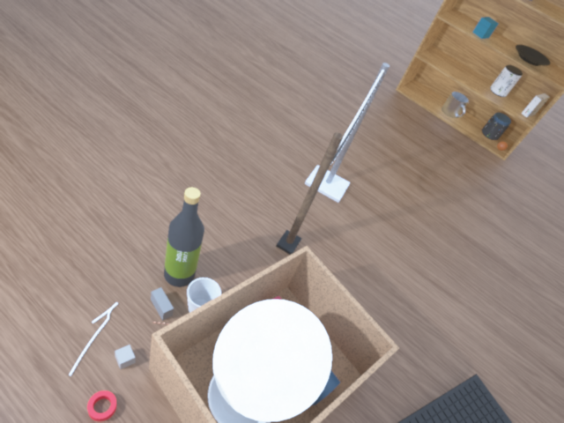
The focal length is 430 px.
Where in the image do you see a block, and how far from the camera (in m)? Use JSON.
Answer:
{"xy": [161, 303], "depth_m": 0.957}

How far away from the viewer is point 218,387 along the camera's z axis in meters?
0.798

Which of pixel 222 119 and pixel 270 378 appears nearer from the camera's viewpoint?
pixel 270 378

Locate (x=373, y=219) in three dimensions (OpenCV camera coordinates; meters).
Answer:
(0.293, 0.027, 1.368)

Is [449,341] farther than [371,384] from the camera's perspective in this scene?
Yes

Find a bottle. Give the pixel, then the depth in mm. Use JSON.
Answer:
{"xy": [184, 242], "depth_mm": 901}

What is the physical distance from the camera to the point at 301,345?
83.4 cm

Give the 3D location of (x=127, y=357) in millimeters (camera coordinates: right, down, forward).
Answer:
(-316, 298, 870)

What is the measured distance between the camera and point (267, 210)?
127.5 centimetres

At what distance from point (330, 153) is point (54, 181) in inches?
29.23

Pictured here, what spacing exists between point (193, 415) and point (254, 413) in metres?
0.109

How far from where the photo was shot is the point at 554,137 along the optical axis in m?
2.086

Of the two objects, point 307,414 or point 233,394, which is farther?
point 307,414

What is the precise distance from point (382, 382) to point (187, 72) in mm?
1265

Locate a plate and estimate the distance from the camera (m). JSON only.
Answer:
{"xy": [272, 360], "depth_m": 0.825}

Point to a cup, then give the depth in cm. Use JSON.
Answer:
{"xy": [202, 293], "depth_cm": 101.2}

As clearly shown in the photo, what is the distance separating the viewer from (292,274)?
41.71 inches

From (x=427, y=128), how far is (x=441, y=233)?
0.600m

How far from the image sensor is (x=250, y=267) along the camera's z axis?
1.127m

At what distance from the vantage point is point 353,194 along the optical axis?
4.670 ft

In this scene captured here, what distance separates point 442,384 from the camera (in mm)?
1054
